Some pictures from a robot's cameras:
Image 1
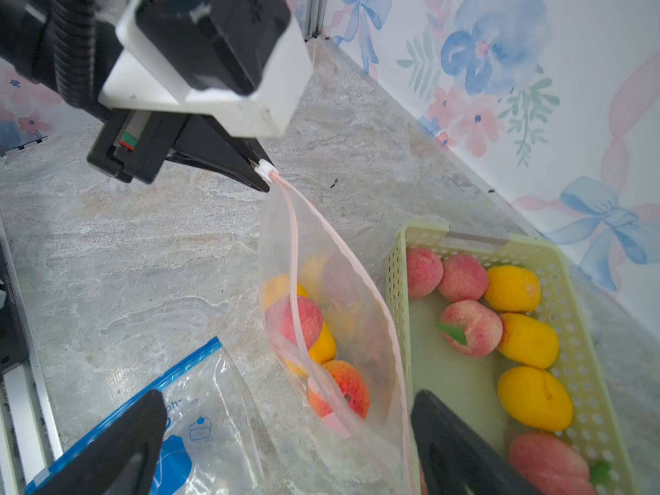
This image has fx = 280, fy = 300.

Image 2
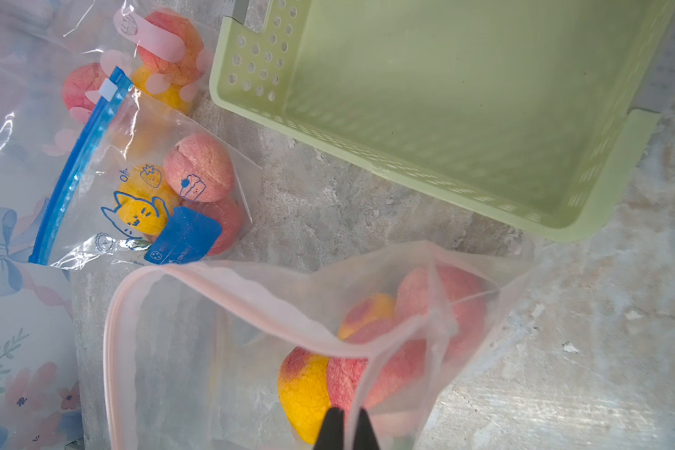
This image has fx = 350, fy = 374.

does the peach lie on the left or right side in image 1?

right

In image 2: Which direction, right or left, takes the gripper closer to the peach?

left

